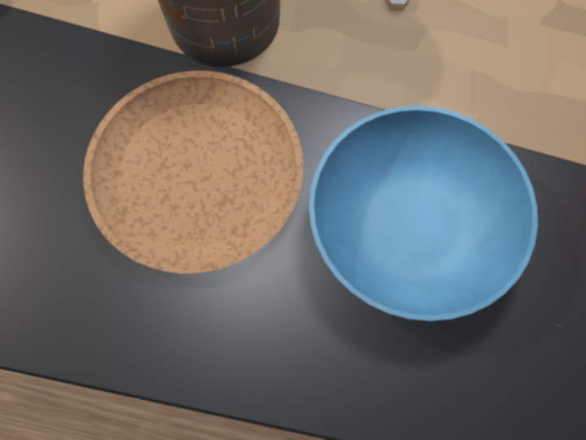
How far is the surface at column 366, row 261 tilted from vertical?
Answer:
60 degrees
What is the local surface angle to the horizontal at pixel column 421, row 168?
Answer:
31 degrees
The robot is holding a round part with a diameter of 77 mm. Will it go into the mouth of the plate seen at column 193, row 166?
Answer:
yep
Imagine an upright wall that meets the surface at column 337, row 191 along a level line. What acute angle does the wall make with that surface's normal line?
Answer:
46 degrees
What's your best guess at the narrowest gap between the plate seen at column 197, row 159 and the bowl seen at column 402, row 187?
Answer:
17 mm
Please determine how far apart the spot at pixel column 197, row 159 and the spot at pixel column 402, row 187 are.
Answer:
141 mm
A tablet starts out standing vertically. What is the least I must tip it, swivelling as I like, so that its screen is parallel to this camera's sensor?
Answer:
71 degrees
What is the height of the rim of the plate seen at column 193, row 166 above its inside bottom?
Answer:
11 mm
